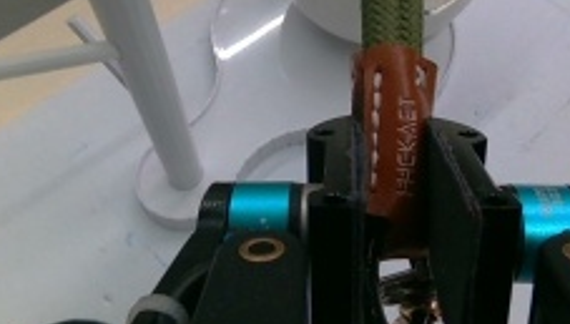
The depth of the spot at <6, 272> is 12.4 in.
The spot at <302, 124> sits 13.3 in from the camera.
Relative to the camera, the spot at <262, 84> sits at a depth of 13.9 in.
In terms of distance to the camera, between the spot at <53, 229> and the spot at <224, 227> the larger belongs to the spot at <53, 229>.
